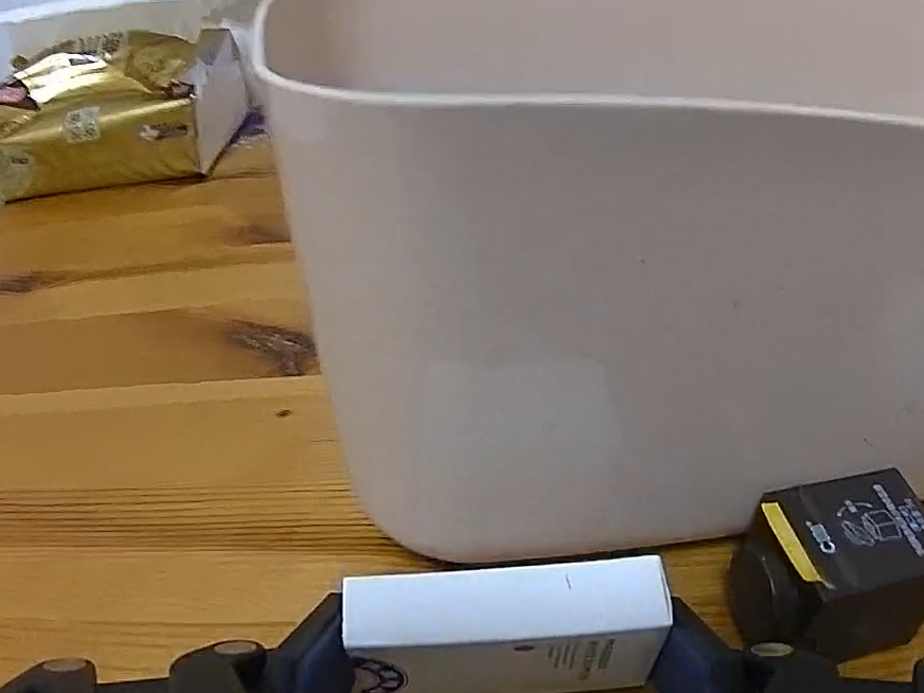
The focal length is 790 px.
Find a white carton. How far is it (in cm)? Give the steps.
Pixel: (507, 628)
Opposite edges: (343, 644), (672, 620)
Apparent size = √((672 − 343)² + (644 − 620)²) = 330 px
Actual size ≈ 5.3 cm
Depth = focal length × actual size ÷ apparent size = 790 × 5.3 ÷ 330 = 12.7 cm
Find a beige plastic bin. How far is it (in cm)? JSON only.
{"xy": [718, 284], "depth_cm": 13.2}
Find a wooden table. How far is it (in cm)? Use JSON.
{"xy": [61, 475], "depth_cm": 21.7}
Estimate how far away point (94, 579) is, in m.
0.188
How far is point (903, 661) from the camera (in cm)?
17.2
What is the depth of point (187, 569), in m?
0.192
